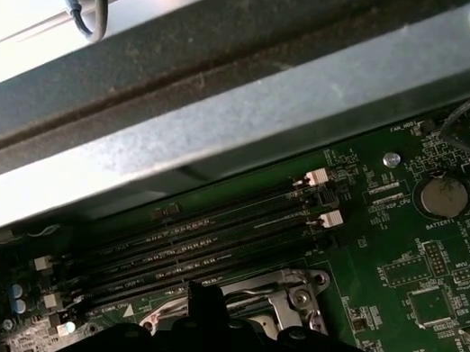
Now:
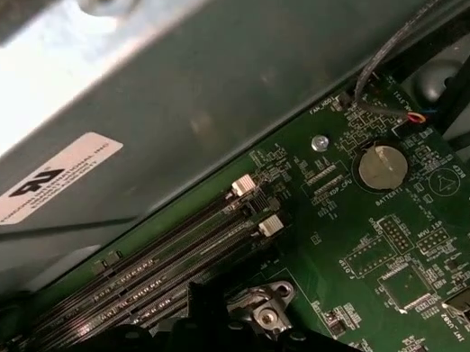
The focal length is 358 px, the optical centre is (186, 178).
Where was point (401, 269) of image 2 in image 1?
[431, 290]
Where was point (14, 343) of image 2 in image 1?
[63, 259]
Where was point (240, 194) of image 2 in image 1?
[312, 183]
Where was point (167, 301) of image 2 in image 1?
[212, 260]
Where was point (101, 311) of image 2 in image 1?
[149, 253]
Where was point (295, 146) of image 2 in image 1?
[368, 156]
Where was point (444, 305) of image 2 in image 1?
[460, 331]
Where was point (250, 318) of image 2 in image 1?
[286, 294]
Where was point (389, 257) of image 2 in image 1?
[423, 276]
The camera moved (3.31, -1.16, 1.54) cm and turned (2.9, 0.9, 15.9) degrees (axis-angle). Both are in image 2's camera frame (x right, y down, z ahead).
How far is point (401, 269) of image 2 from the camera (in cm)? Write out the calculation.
Same point in image 1: (431, 290)
Lens distortion: small
Without the rotation = (431, 290) rotated by (-2.9, -0.9, -15.9) degrees = (450, 237)
Disparity in x = 450 - 401 = 49 px
Pixels from centre = 450 - 186 = 264 px
Depth = (focal length × move right - pixels from centre × move ahead) / disparity = (358 × 3.31 - 264 × 1.54) / 49 = (1184.98 - 406.56) / 49 = 778.42 / 49 = 15.9 cm
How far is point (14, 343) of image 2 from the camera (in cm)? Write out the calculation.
Same point in image 1: (63, 259)
Lens distortion: small
Without the rotation = (63, 259) rotated by (-2.9, -0.9, -15.9) degrees = (85, 311)
Disparity in x = 85 - 14 = 71 px
Pixels from centre = 85 - 186 = -101 px
Depth = (focal length × move right - pixels from centre × move ahead) / disparity = (358 × 3.31 - (-101) × 1.54) / 71 = (1184.98 - (-155.54)) / 71 = 1340.52 / 71 = 18.9 cm
